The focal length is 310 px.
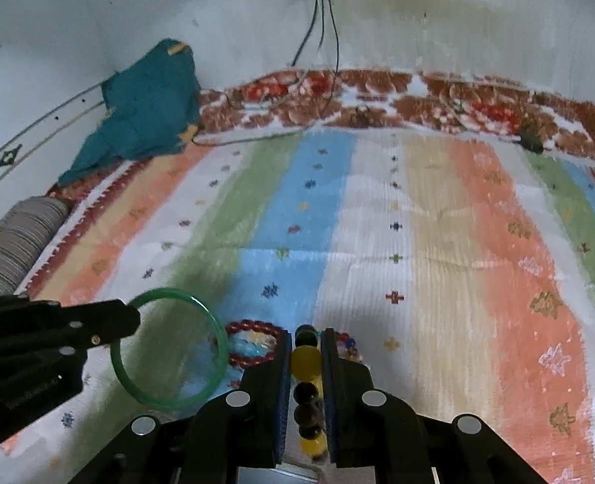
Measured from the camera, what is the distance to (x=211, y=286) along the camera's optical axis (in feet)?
1.198

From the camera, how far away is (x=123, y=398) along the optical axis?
0.252 m

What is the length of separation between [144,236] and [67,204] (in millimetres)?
363

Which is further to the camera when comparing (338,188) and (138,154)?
(138,154)

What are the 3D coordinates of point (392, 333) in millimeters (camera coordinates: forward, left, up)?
(278, -92, -88)

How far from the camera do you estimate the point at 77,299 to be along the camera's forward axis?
0.380 metres

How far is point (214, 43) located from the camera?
87.6 centimetres

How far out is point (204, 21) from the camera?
821mm

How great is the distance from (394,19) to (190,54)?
2.280ft

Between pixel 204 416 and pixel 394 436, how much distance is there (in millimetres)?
47

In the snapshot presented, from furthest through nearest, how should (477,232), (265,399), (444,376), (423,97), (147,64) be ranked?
(147,64)
(423,97)
(477,232)
(444,376)
(265,399)

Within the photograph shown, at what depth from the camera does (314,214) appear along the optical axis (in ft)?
1.450

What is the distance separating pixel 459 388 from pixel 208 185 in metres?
0.516

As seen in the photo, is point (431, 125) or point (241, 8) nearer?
point (431, 125)

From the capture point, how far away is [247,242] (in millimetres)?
420

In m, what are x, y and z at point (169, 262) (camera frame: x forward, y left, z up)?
(0.408, 0.181, -0.026)

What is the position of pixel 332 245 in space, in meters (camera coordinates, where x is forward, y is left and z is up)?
(0.385, -0.044, -0.005)

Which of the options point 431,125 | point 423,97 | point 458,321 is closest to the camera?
point 458,321

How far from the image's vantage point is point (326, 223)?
16.60 inches

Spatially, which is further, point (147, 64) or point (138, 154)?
point (147, 64)

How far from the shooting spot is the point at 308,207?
45.8cm

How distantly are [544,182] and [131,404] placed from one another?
2.384 ft

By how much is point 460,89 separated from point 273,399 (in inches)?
35.41
